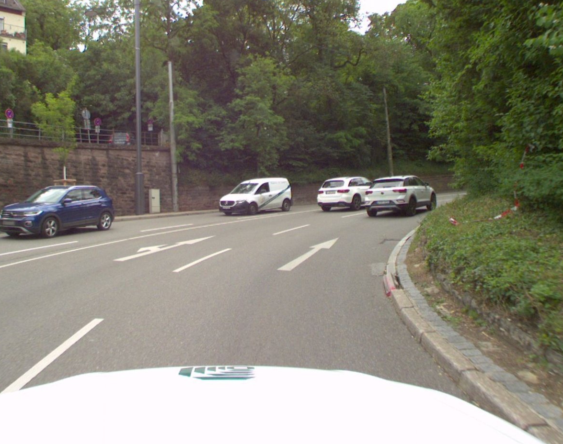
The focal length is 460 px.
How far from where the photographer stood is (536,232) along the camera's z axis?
6243mm

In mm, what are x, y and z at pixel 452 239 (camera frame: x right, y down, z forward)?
(2389, 238, 7239)

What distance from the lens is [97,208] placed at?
15.0m

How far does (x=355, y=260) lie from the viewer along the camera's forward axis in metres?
9.78

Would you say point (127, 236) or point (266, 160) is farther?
point (266, 160)

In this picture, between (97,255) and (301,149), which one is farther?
(301,149)

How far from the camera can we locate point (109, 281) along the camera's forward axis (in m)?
7.41

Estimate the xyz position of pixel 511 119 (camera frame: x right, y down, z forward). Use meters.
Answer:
(3.03, -1.38, 6.77)

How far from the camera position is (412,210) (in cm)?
1861

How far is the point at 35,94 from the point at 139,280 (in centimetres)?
3026

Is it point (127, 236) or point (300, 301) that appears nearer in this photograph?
point (300, 301)

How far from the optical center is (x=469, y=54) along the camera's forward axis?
6.57m

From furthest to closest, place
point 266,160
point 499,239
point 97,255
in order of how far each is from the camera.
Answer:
point 266,160 > point 97,255 > point 499,239

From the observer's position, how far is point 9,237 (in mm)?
13300

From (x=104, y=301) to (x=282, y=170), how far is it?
30.7m

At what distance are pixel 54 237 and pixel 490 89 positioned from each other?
38.7 ft

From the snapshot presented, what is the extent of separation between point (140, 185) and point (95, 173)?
256cm

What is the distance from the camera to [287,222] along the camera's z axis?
58.4 feet

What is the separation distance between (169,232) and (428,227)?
28.2 ft

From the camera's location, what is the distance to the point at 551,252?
5181 millimetres

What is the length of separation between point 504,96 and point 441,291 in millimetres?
2904

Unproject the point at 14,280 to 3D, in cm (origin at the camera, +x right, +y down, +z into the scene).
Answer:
(-448, 97, 722)

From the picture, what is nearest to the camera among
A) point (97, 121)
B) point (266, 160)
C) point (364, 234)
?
point (364, 234)
